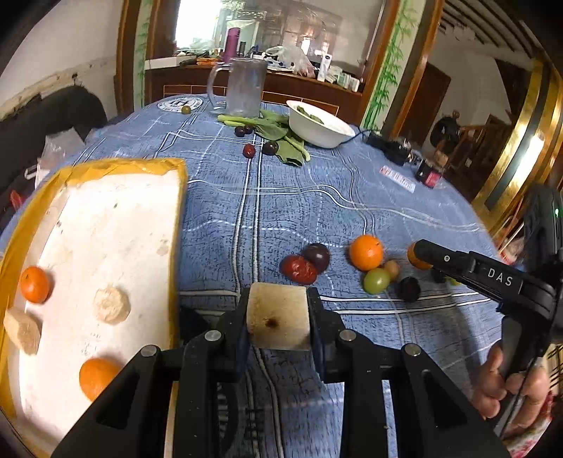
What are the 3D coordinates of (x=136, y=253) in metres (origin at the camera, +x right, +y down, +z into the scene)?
(-0.129, 0.014, 0.163)

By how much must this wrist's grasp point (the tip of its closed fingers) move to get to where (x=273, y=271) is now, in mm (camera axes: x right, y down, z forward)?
(-5, -6, 52)

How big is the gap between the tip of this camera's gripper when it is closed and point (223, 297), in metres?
0.051

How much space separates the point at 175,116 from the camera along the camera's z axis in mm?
390

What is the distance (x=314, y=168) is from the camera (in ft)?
1.036

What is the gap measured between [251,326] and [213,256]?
3.74 inches

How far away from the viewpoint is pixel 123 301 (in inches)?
4.75

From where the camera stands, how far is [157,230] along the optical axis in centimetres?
18.5

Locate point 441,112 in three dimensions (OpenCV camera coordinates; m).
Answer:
(3.627, -2.812, 3.227)

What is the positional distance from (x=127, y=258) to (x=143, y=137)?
27.3 centimetres

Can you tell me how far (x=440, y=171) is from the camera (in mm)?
391

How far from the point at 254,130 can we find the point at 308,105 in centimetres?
14.4

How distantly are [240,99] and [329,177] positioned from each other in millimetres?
264

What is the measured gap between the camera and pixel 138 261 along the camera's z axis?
0.159 m

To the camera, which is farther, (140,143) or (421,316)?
(140,143)

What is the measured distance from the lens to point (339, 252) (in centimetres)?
21.6

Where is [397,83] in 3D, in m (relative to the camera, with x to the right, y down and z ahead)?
(0.700, -0.917, 0.906)

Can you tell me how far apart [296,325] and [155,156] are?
303mm

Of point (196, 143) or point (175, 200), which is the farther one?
point (196, 143)

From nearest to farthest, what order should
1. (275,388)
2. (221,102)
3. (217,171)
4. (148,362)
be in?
1. (148,362)
2. (275,388)
3. (217,171)
4. (221,102)

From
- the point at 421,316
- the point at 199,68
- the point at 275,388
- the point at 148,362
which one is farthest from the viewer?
the point at 199,68

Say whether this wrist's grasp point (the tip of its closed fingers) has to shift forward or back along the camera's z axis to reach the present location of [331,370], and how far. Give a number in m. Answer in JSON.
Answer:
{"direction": "back", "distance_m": 0.065}

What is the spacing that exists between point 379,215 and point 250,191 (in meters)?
0.179

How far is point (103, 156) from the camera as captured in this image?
0.796 feet

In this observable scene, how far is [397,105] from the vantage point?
0.962m

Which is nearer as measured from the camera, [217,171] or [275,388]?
[275,388]

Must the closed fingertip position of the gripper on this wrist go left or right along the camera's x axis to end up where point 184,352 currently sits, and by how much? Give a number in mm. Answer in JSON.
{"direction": "left", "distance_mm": 34}
